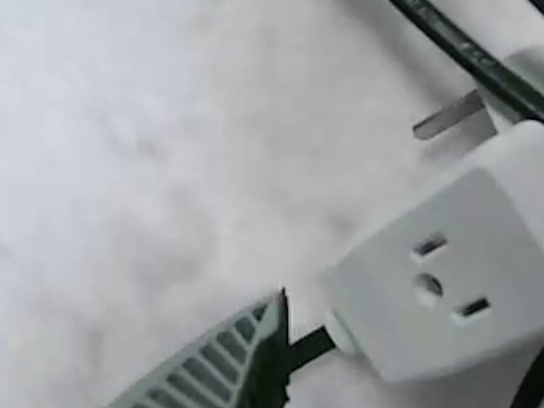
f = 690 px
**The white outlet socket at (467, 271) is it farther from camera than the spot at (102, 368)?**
no

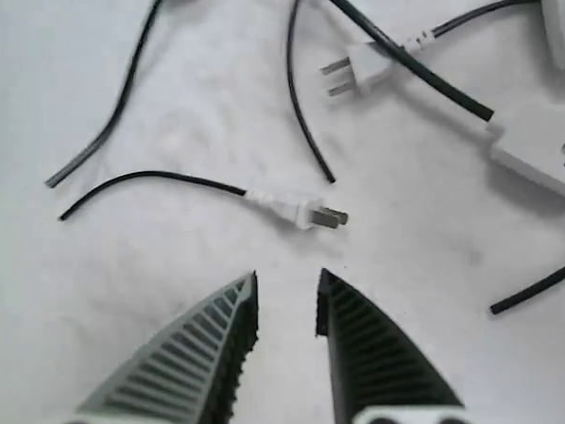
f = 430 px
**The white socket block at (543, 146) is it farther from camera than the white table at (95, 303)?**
no

